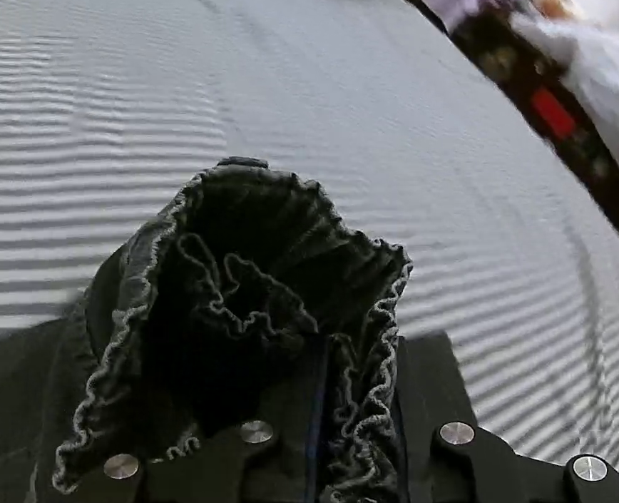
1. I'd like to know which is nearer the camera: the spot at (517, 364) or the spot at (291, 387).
the spot at (291, 387)
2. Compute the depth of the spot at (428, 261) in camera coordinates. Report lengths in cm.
around 41.4 centimetres
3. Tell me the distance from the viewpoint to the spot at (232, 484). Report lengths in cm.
around 6.3 centimetres
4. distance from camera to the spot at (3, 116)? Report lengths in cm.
around 32.7 centimetres
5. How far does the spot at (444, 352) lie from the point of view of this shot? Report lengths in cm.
around 33.3 centimetres
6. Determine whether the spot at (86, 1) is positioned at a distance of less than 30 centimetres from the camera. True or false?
false
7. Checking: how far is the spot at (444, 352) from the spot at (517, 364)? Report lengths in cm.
around 10.0 centimetres
